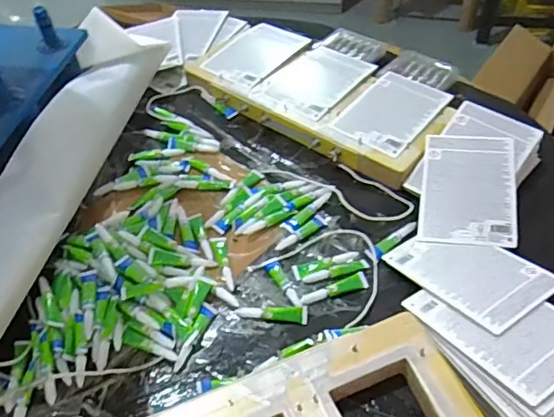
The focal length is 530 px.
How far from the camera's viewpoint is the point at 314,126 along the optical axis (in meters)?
0.771

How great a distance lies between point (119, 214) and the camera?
27.29 inches

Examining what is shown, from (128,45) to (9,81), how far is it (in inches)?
7.56

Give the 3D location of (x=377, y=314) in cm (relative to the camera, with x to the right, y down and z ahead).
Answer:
(11.5, 12.0, 60.3)

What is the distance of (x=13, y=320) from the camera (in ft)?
1.940

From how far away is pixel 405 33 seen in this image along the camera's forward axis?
8.433 feet

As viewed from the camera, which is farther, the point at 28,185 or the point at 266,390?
the point at 28,185

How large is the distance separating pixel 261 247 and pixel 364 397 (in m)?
0.224

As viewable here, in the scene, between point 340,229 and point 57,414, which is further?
point 340,229

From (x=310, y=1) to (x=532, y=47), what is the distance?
1338mm

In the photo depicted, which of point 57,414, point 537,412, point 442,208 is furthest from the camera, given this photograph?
point 442,208

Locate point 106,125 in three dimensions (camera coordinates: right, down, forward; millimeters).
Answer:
(-234, -113, 725)

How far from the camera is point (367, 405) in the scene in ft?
1.787

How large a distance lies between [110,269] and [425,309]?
0.364 m

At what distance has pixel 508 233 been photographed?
0.641 meters

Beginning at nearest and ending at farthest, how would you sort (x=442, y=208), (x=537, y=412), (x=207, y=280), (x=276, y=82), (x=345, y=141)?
(x=537, y=412) → (x=207, y=280) → (x=442, y=208) → (x=345, y=141) → (x=276, y=82)

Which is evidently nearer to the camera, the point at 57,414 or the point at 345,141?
the point at 57,414

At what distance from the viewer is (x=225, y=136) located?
0.819m

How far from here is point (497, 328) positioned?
53.7 centimetres

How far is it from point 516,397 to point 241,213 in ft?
1.244

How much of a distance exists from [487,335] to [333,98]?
16.68 inches

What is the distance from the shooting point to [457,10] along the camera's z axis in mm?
2462

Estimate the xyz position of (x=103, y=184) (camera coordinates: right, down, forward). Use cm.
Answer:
(-24.4, -3.4, 74.6)
